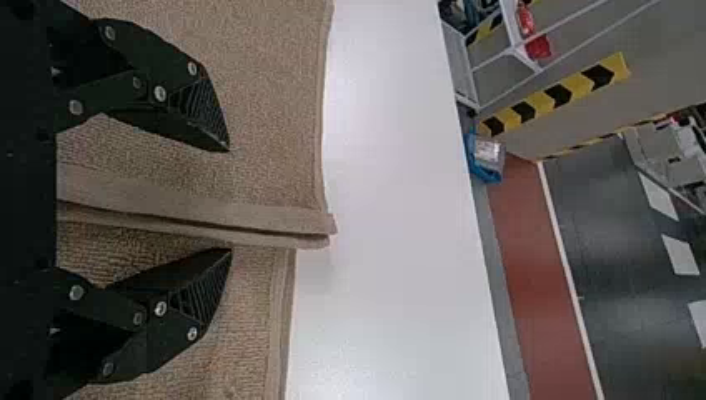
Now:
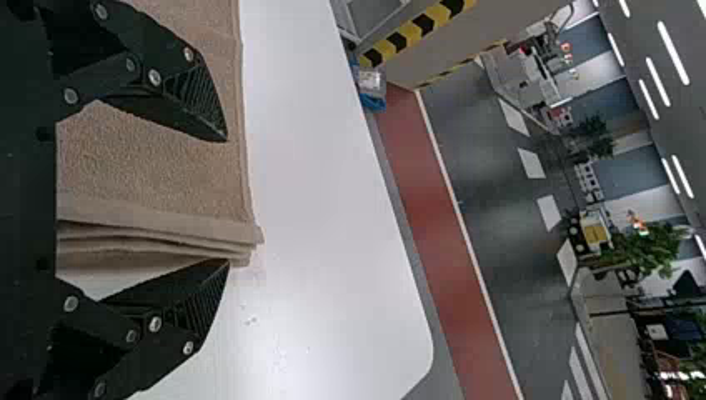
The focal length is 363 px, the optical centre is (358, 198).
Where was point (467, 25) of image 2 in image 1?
[613, 98]
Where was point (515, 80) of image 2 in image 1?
[663, 155]
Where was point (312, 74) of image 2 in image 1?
[418, 210]
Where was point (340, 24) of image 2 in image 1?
[461, 90]
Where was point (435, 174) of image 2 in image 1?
[552, 260]
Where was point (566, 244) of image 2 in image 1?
out of view
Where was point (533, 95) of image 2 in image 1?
[688, 173]
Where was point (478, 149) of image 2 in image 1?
[609, 233]
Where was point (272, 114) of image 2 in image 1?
[345, 291]
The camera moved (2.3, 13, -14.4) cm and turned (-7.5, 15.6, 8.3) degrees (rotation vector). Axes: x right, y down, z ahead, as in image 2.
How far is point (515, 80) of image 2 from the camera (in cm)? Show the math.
Match in image 1: (663, 155)
Lens distortion: small
Corrected for the turn = (663, 155) rotated by (7.5, -15.6, -8.3) degrees = (518, 85)
Shift in y = 85 - 80 = 5 px, too small to triangulate
Estimated depth ≈ 628.7 cm
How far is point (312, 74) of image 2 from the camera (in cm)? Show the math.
Match in image 1: (418, 210)
Lens distortion: small
Corrected for the turn = (418, 210) rotated by (7.5, -15.6, -8.3) degrees = (316, 161)
Shift in y = 161 - 74 = 87 px
Pixels from centre = 161 - 198 = -37 px
Depth = (focal length * move down - pixels from centre * move ahead) / shift = (363 * 13 - (-37) * (-14.4)) / 87 = (4719 - 532.8) / 87 = 4186.2 / 87 = 48.1 cm
